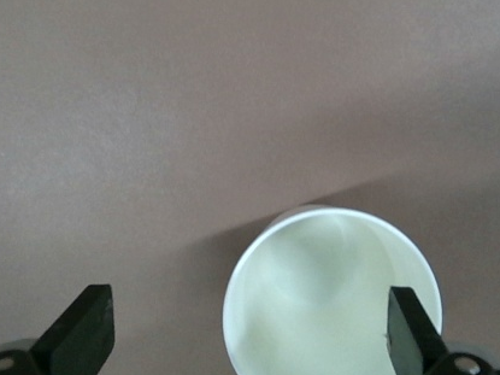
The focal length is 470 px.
Q: Quick one: is the white cup located at 306,296 leftward of the tool tip? (yes/no)
A: no
Q: In the direction the gripper is pointing, how far off is the white cup located at 306,296?
A: 3.0 inches
